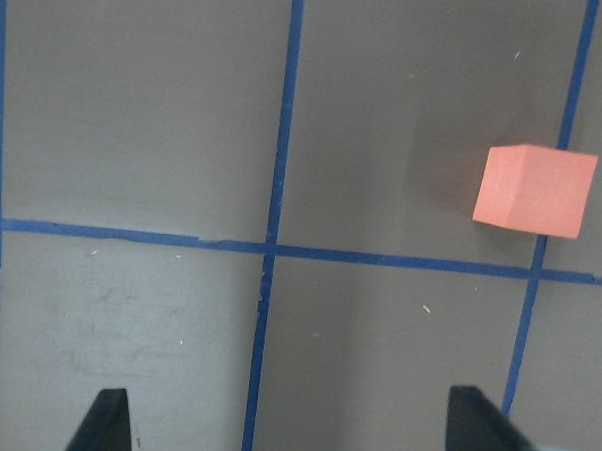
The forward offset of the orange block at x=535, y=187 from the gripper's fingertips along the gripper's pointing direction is 263 millimeters.
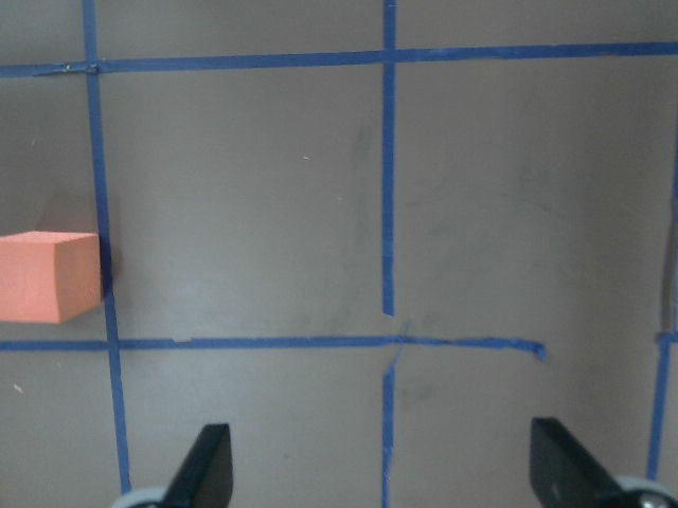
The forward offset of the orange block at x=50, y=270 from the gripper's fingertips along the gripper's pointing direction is 209 millimeters.
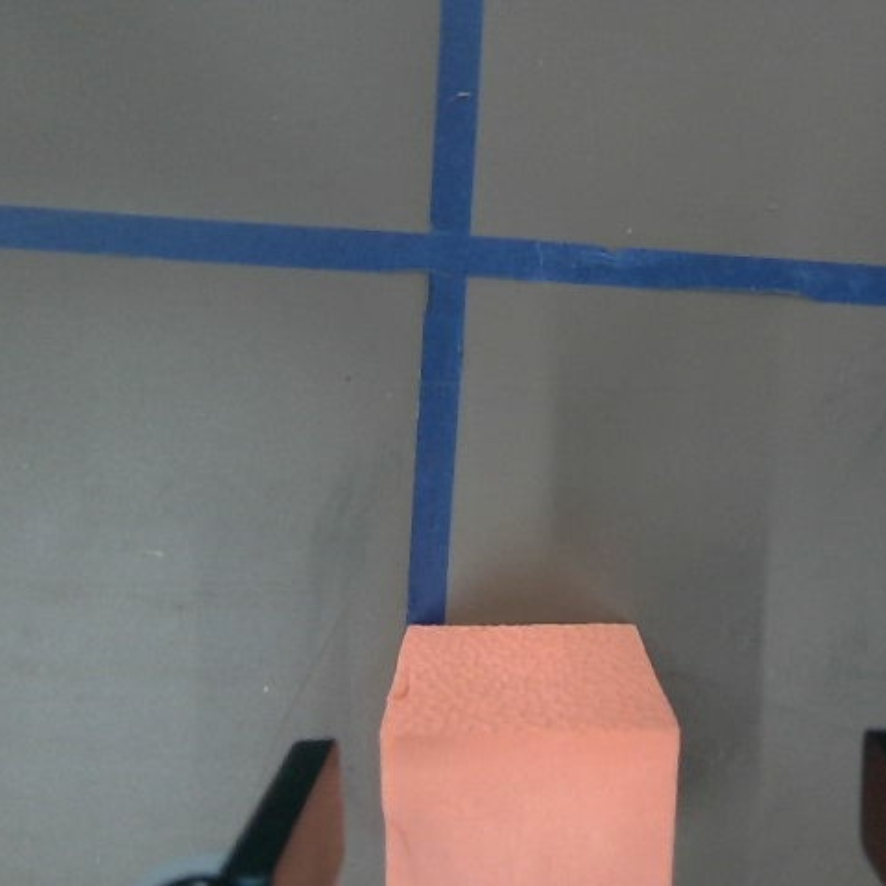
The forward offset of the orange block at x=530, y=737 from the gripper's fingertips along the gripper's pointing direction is 6 millimeters.
